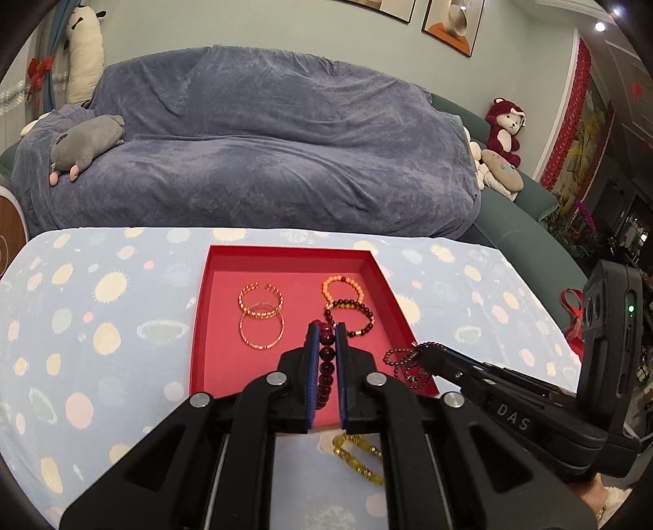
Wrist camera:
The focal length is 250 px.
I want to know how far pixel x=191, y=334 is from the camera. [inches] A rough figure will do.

10 in

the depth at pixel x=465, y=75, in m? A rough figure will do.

1.36 m

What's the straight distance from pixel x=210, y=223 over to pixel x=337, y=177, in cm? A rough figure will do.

49 cm

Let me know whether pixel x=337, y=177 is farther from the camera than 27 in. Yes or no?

Yes

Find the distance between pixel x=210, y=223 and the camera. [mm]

793 mm

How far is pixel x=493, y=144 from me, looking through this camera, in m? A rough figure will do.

1.59 m

